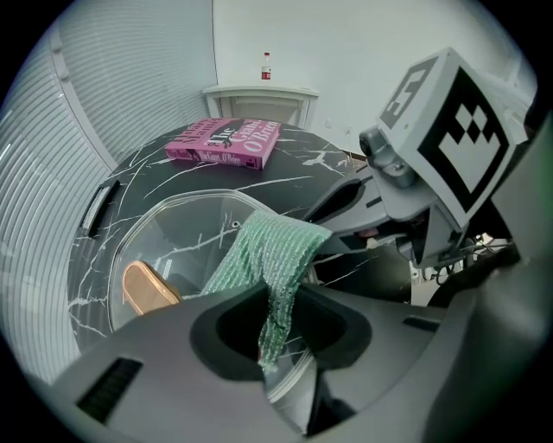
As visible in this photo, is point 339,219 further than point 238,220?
No

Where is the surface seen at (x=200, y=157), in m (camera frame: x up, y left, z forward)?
(0.131, 0.161, 0.235)

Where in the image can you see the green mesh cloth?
[278,247]

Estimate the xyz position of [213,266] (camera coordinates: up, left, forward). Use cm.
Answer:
(-5.7, 7.9, 15.0)

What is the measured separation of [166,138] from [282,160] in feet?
1.26

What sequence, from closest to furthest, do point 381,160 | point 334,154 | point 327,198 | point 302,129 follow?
point 381,160
point 327,198
point 334,154
point 302,129

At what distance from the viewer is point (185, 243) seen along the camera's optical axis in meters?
0.16

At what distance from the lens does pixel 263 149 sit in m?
0.22

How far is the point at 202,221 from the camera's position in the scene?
17.7 cm

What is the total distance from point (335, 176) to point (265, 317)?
0.863 ft

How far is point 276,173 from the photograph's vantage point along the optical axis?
9.33 inches

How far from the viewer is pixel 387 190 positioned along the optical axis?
67 millimetres

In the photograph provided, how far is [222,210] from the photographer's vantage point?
0.19 meters

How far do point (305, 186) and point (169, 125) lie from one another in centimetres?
81.2

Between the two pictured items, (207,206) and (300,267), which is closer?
(300,267)

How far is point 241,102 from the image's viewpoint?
0.76m

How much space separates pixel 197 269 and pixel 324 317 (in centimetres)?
15.3

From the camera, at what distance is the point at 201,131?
25.5 centimetres
